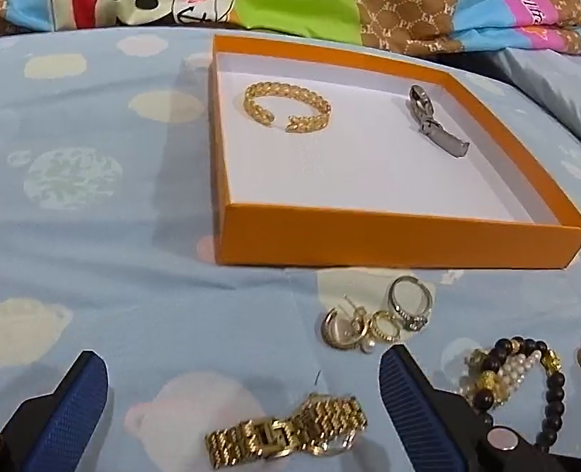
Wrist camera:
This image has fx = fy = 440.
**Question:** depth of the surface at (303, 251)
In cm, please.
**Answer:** Its depth is about 17.7 centimetres.

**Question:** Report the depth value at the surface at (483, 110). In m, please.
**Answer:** Around 0.306 metres.

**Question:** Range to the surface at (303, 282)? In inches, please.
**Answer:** About 7.1 inches from the camera.

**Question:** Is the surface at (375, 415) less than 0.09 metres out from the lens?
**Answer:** no

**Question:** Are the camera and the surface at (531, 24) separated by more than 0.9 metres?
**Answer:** no

